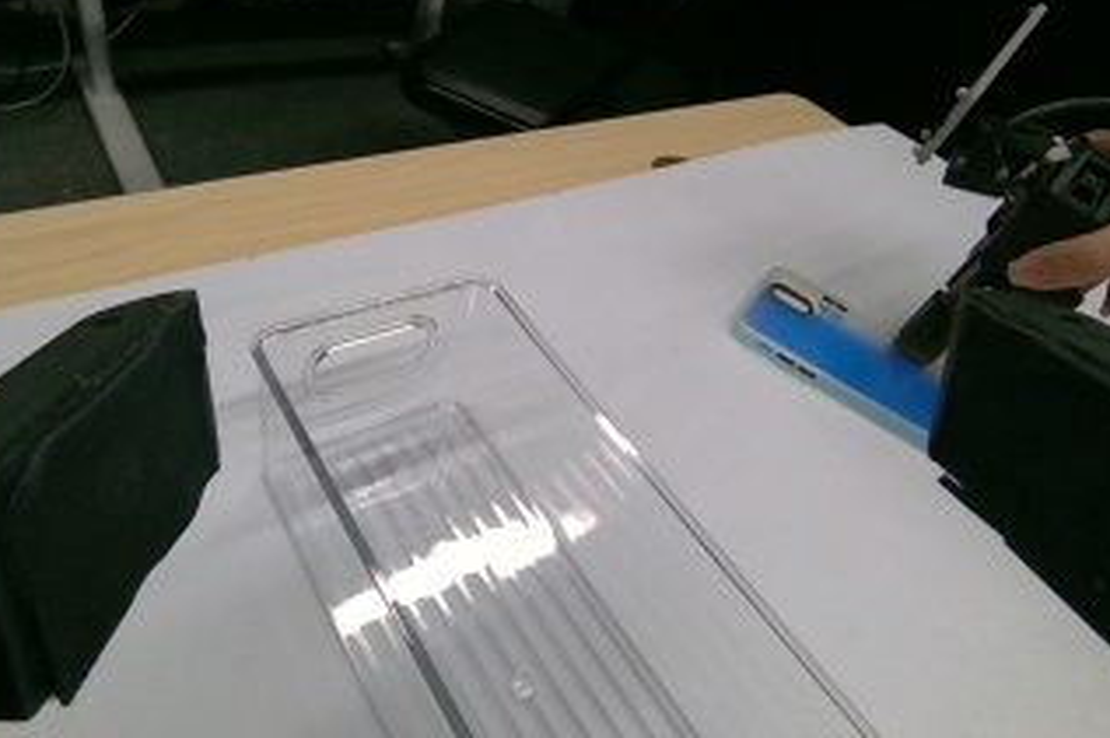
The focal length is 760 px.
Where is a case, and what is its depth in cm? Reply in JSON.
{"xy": [537, 599], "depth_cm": 28.8}
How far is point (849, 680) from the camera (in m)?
0.292
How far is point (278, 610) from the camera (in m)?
0.263
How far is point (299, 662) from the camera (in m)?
0.253
